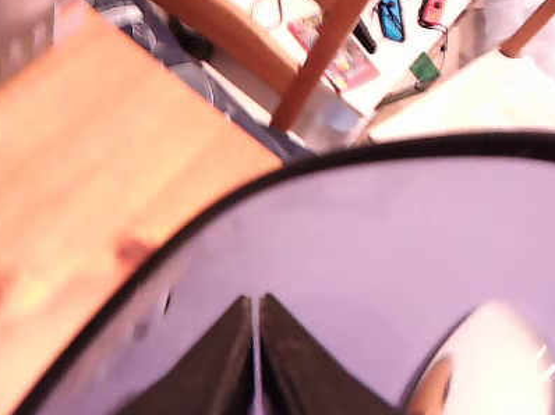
Give the depth of the spot at (34, 25) relative to the camera.
A: 80.2cm B: 49.8cm
Answer:
B
Which object lies further away from the lens, the spot at (345, 405) or the spot at (509, 88)?
A: the spot at (345, 405) B: the spot at (509, 88)
Answer:
B
closer one? the spot at (494, 92) / the spot at (290, 365)
A: the spot at (290, 365) B: the spot at (494, 92)
Answer:
A
